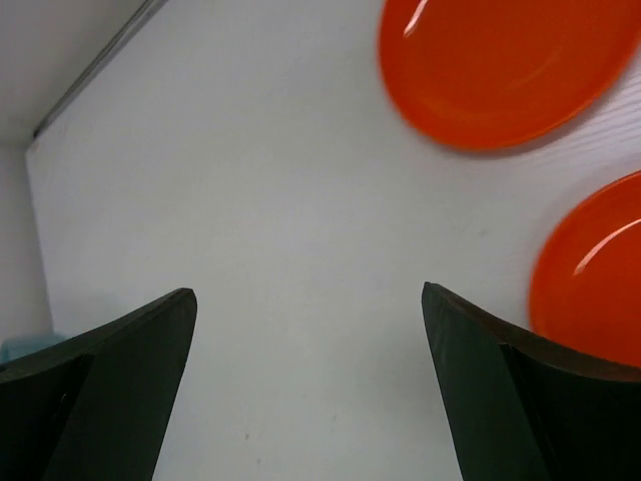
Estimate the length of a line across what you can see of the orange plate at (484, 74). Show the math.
True size ≈ 13.5 cm
Edges: (383, 75), (618, 75)
Size in pixels = 618 − 383 = 235 px
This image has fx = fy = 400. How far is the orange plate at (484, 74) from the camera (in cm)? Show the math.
Depth = focal length × true size / size in pixels = 400 × 13.5 / 235 = 23.0 cm
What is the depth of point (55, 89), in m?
0.607
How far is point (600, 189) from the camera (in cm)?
20.1
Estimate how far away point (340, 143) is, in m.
0.313
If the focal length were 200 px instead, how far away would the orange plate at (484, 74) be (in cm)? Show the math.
Depth = focal length × true size / size in pixels = 200 × 13.5 / 235 = 11.5 cm
